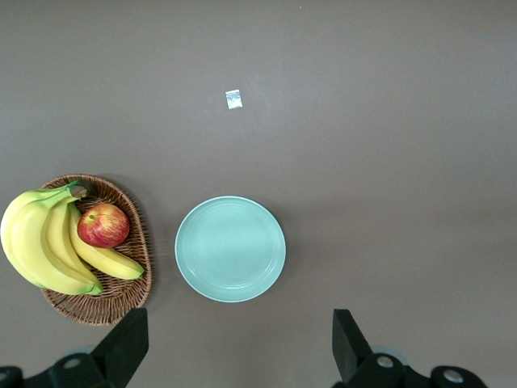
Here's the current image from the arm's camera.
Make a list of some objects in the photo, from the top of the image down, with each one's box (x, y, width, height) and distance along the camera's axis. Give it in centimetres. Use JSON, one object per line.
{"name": "brown wicker basket", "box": [41, 174, 111, 152], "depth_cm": 58.9}
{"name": "yellow banana bunch", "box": [0, 181, 144, 114], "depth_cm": 47.1}
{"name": "turquoise plate", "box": [175, 196, 111, 106], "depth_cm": 58.2}
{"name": "red apple", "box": [78, 204, 52, 44], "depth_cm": 50.0}

